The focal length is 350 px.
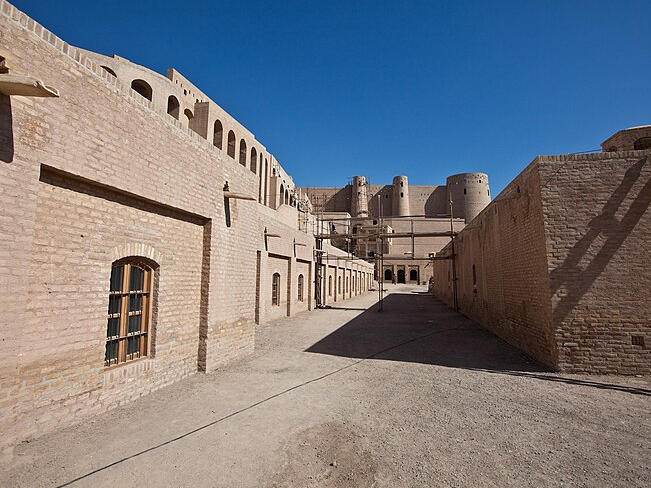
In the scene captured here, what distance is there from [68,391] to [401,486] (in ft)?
13.6

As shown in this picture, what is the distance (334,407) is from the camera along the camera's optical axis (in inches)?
213

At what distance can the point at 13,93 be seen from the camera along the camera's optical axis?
3.73m

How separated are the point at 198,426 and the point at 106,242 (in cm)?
286

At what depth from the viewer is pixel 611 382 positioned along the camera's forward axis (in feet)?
20.2

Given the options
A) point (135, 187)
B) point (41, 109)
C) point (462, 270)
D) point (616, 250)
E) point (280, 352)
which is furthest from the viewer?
point (462, 270)

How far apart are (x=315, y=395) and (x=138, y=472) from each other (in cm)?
291

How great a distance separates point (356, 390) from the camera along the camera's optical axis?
20.5 feet

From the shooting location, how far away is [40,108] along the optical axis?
4114mm

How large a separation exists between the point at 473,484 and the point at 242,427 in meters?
2.84

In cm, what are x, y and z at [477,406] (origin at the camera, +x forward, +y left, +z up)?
(535, -234, -249)

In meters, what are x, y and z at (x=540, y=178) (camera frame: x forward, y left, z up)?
(7.29, -4.60, 1.41)

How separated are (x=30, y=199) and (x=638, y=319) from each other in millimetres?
9685

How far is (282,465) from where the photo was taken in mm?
3756

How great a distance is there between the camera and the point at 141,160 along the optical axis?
5609 mm

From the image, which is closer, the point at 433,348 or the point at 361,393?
the point at 361,393

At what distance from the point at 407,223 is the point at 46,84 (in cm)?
5091

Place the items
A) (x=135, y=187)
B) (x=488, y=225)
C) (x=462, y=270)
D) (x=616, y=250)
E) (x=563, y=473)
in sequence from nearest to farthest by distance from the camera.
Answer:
(x=563, y=473) → (x=135, y=187) → (x=616, y=250) → (x=488, y=225) → (x=462, y=270)

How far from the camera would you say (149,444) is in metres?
4.20

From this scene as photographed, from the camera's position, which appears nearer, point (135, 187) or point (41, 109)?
point (41, 109)

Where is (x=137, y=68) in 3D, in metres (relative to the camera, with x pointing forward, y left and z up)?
(18.69, 9.98, 9.36)

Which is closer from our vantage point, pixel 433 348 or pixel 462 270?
pixel 433 348

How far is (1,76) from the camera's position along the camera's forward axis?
11.5 feet
